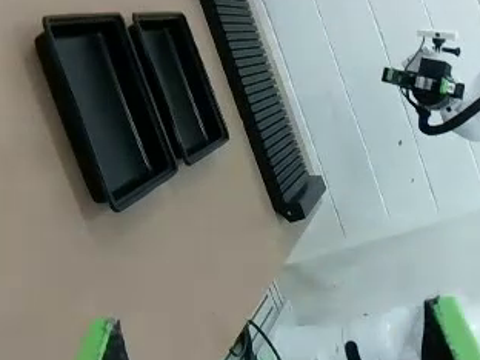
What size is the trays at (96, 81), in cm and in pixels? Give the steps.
Physical size: about 18.8 cm
Edge pixels: (72, 15), (140, 197)
Size in the image = sqrt((140 - 72)^2 + (197 - 15)^2) = 194 px
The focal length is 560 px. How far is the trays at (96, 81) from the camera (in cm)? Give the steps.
Depth = focal length * physical size / size in the image = 560 * 18.8 / 194 = 54.3 cm
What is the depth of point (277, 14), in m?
2.082
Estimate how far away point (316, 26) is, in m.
2.058
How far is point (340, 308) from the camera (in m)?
2.198
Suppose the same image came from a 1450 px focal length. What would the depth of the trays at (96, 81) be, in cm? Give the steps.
Depth = focal length * physical size / size in the image = 1450 * 18.8 / 194 = 140.5 cm
